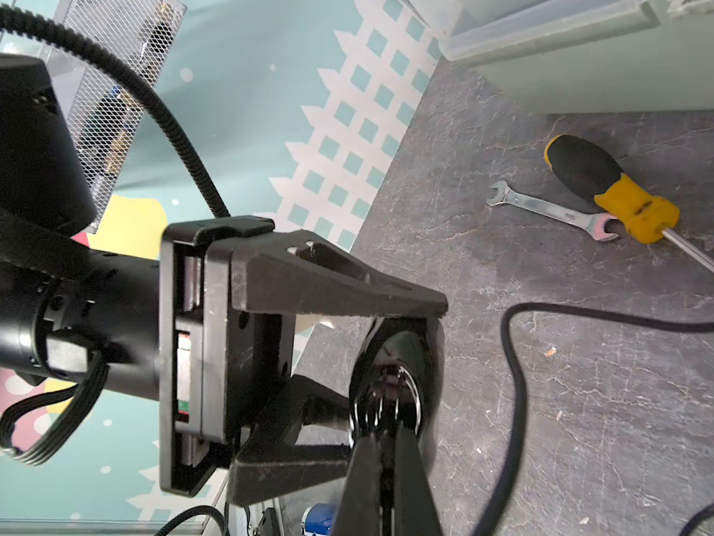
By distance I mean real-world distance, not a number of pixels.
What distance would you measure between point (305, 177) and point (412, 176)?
0.672 feet

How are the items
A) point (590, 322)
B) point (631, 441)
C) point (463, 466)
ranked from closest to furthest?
1. point (631, 441)
2. point (590, 322)
3. point (463, 466)

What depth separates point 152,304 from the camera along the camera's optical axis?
0.479ft

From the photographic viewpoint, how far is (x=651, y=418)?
180mm

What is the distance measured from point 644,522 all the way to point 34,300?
301 millimetres

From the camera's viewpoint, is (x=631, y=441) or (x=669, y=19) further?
(x=631, y=441)

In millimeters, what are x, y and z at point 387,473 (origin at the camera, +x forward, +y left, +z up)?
(82, -8, -45)

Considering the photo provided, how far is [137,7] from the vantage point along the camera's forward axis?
0.36 m

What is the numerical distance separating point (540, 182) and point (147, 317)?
0.31m

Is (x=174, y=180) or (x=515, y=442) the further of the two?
(x=174, y=180)

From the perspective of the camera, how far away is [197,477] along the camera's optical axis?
14.7 centimetres

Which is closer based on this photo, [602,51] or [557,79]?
[602,51]

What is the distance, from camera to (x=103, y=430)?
622mm

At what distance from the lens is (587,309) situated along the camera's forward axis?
230mm

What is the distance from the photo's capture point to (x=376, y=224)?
21.66 inches

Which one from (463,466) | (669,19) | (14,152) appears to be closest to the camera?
(14,152)

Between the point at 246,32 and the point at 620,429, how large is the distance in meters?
0.62

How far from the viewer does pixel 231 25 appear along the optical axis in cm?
52.1

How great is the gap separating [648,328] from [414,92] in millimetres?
562

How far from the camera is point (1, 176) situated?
0.429 feet

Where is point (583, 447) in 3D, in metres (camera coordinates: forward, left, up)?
(0.205, -0.140, -0.103)

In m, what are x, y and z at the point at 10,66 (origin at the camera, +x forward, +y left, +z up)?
(0.125, 0.115, 0.063)

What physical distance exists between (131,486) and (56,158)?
2.388 ft
